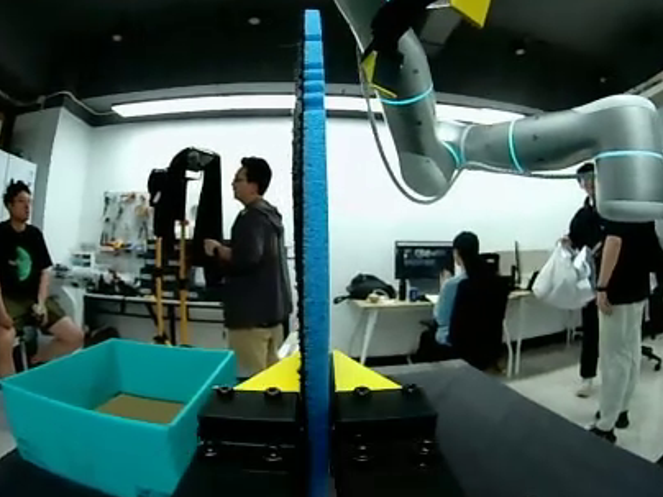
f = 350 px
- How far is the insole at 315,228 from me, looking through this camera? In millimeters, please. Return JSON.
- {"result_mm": 71}
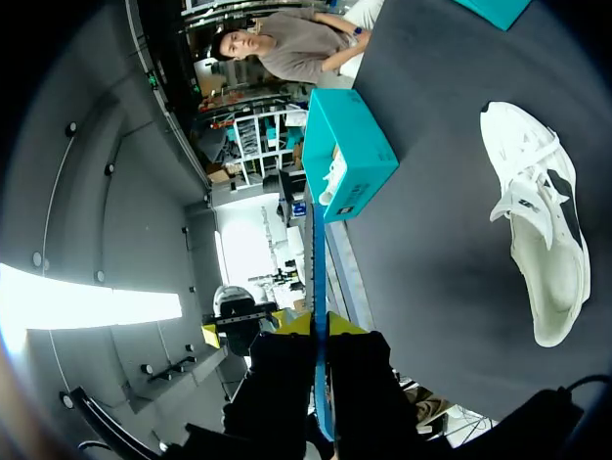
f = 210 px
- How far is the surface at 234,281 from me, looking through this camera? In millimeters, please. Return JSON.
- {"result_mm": 4671}
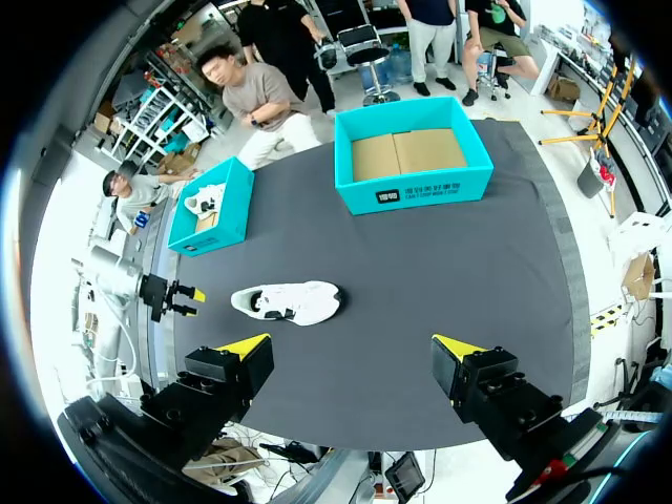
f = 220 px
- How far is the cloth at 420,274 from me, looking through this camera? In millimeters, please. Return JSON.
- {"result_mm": 517}
